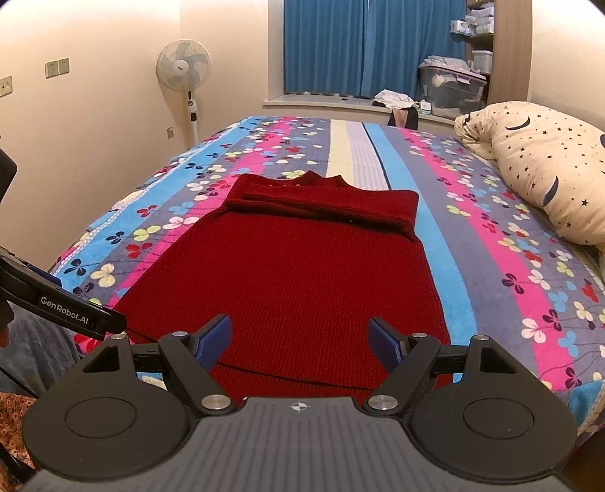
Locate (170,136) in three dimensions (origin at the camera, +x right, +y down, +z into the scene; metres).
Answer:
(-1.096, -0.990, 2.083)

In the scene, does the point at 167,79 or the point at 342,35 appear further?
the point at 342,35

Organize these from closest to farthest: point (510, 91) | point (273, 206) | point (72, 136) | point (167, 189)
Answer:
point (273, 206) < point (167, 189) < point (72, 136) < point (510, 91)

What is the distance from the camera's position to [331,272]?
497 millimetres

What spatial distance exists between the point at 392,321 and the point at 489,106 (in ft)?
5.085

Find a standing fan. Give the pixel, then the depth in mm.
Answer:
(185, 76), 1722 mm

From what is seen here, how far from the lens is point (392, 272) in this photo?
495mm

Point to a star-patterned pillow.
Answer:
(548, 182)

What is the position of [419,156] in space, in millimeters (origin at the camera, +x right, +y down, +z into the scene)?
(550, -445, 1164)

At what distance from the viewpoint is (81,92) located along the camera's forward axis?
41.15 inches

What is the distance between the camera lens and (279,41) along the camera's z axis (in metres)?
2.109

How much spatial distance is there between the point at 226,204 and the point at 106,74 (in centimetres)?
151.9

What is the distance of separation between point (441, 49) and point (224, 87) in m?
2.186

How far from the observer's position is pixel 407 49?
210.3 centimetres

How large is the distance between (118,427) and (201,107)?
2551 millimetres

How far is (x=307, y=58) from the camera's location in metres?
2.341

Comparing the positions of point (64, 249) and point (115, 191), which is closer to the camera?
point (64, 249)

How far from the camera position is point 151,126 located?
1.810 meters

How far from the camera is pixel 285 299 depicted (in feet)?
1.469
